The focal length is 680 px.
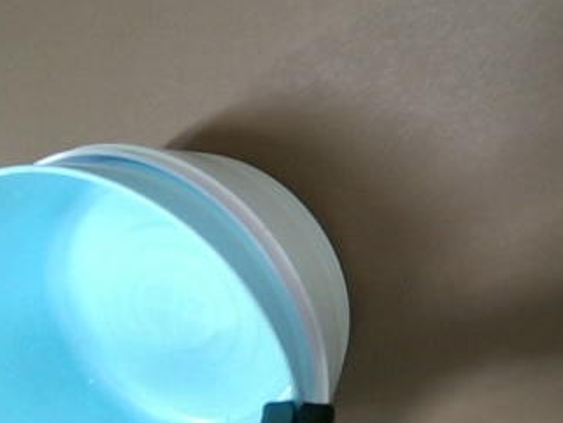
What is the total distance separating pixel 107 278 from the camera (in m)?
0.22

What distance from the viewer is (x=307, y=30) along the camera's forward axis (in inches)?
8.07

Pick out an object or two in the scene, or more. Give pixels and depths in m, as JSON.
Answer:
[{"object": "white bowl", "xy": [292, 237], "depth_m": 0.188}]

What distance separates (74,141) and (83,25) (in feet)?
0.14

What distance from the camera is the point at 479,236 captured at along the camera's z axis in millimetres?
195

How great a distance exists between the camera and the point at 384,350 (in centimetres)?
21.9

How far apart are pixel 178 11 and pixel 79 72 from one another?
0.158ft

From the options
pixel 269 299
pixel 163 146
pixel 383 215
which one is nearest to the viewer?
pixel 269 299

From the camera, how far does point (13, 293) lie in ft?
0.69

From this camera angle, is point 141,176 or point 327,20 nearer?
point 141,176

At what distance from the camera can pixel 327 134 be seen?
0.691 ft

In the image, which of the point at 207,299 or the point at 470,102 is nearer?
the point at 470,102

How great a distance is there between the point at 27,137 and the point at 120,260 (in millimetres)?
82

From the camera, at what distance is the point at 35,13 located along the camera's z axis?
9.92 inches

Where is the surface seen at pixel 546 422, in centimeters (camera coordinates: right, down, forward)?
(8.0, 6.3, 19.8)

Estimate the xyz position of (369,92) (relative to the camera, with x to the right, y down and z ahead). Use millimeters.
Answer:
(26, -36, 201)

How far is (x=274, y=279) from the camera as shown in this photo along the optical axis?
0.547 ft

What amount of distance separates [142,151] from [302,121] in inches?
2.08
